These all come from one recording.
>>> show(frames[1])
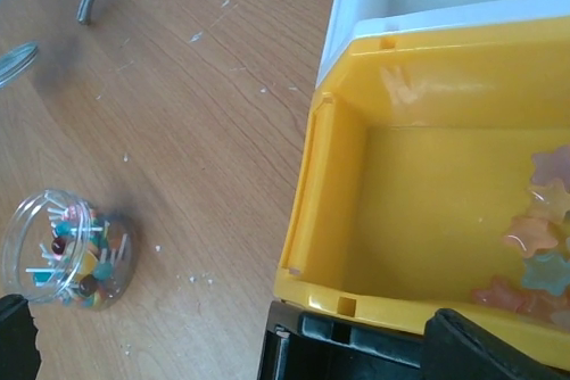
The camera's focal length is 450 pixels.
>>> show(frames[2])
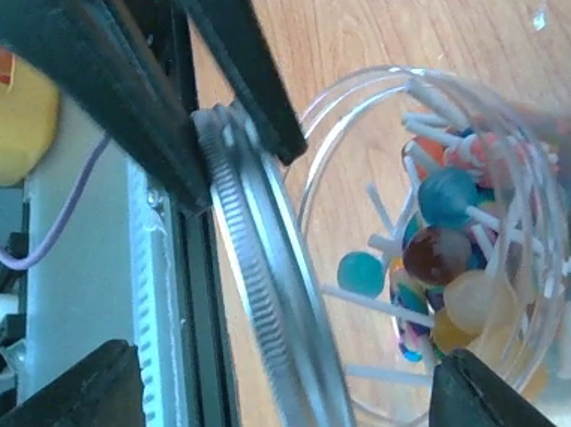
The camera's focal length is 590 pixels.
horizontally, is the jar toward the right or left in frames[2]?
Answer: right
